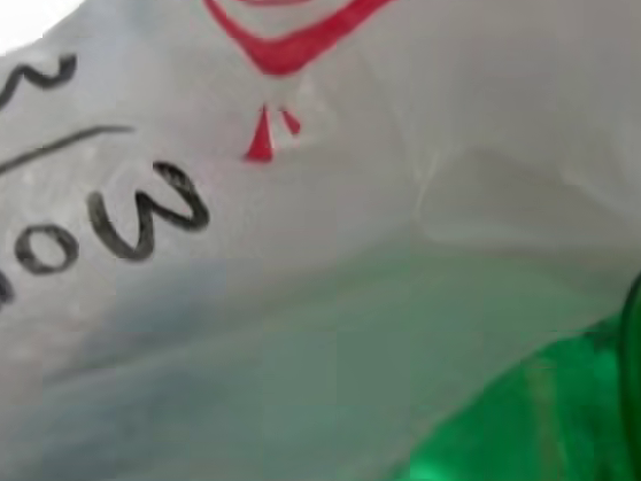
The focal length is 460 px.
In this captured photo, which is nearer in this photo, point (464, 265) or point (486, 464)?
point (486, 464)

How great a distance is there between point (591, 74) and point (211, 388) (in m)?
0.139

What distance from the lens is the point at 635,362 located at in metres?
0.095

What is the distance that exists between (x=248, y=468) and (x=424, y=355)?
0.189 feet

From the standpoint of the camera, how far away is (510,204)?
14.4cm

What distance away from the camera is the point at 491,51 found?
0.485 feet

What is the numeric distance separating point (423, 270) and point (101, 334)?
103 mm

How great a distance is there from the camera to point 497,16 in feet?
0.465

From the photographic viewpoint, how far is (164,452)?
133mm

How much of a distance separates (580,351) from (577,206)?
0.174 feet

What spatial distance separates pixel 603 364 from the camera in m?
0.098

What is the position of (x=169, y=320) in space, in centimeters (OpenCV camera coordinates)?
(-4.8, 2.6, 14.5)

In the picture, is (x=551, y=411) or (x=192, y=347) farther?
(x=192, y=347)

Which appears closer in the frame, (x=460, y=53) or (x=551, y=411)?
(x=551, y=411)

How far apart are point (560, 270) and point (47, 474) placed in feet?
0.534

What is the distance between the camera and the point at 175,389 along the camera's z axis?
140mm

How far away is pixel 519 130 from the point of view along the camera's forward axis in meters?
0.146

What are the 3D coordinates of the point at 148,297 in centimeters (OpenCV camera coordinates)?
(-5.4, 1.8, 14.4)

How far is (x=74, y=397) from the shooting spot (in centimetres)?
13.9

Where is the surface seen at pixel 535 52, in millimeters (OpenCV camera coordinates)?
(65, -57, 133)

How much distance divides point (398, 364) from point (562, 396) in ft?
0.141
